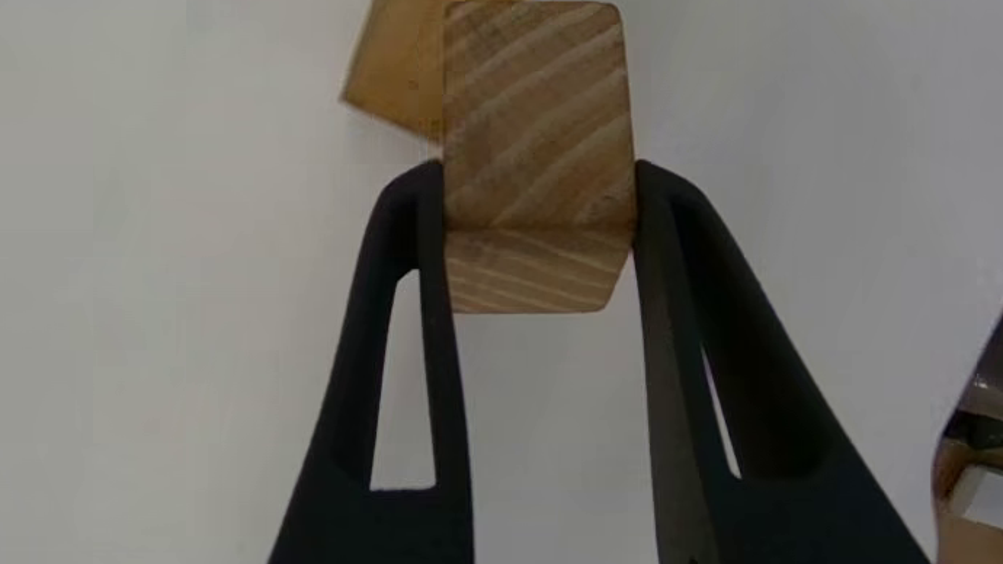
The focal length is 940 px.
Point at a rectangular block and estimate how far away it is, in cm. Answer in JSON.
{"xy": [535, 137], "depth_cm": 12.2}
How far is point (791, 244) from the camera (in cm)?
30.2
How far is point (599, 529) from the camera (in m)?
0.332
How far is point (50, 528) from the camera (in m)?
0.321
